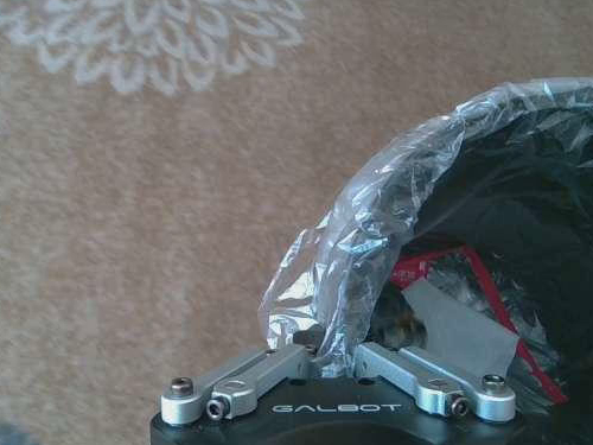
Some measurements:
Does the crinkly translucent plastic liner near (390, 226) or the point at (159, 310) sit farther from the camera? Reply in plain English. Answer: Of the crinkly translucent plastic liner near (390, 226) and the point at (159, 310), the one with the larger depth is the point at (159, 310).
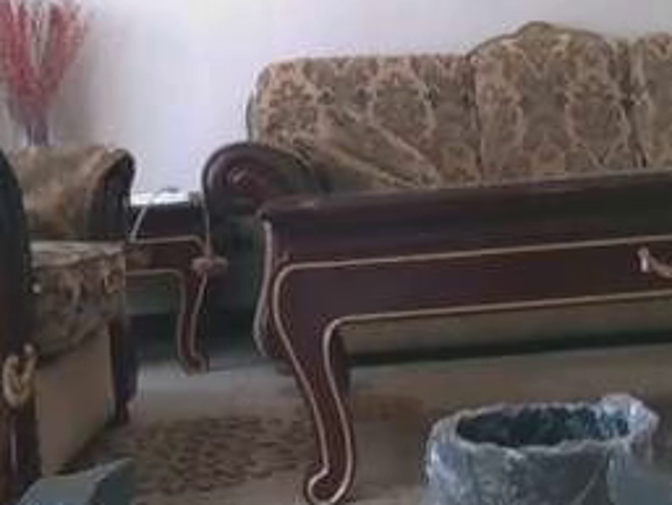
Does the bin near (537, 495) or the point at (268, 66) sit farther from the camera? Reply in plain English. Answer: Of the bin near (537, 495) and the point at (268, 66), the one with the larger depth is the point at (268, 66).
